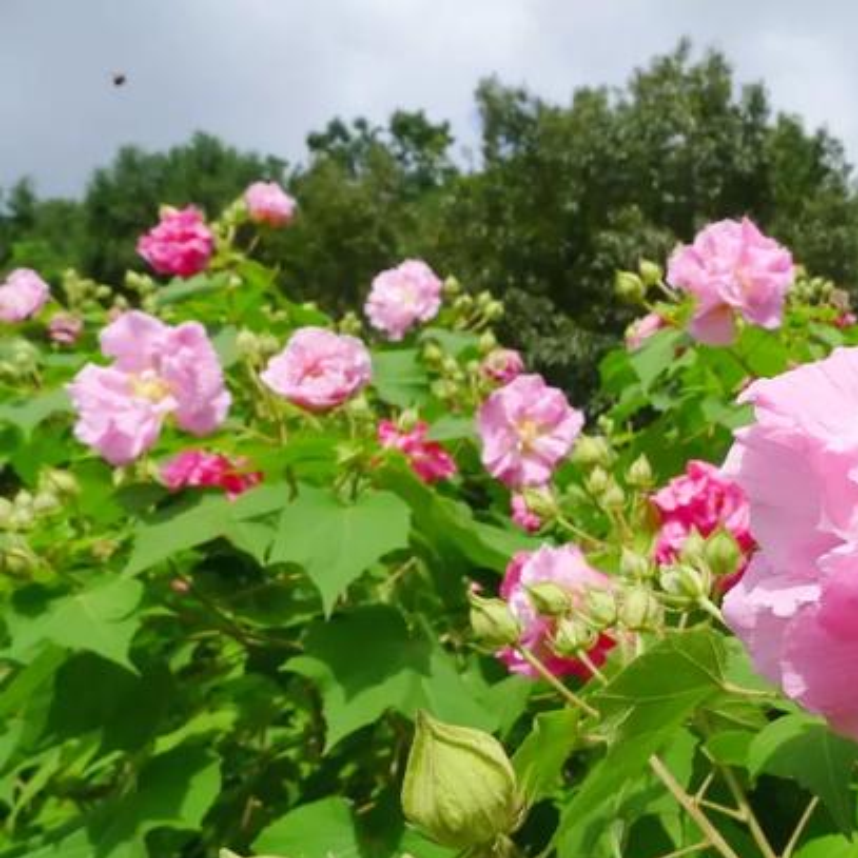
**Camera-to-green leaf at pixel [382, 673] range (inches)? Round it. Just the number.**
28

